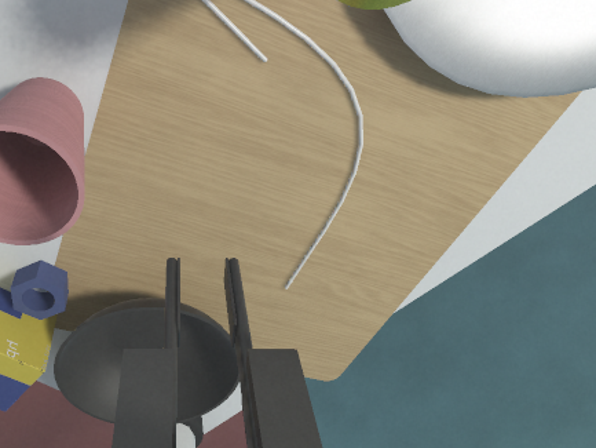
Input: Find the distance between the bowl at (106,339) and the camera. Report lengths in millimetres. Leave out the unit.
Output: 393
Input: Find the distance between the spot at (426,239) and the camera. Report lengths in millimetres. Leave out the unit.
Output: 413
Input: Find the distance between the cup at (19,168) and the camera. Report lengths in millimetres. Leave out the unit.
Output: 257
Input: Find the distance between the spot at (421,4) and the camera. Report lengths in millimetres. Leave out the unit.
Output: 285
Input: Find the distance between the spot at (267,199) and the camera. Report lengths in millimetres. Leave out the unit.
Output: 353
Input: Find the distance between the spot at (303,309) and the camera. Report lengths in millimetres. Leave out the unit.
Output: 431
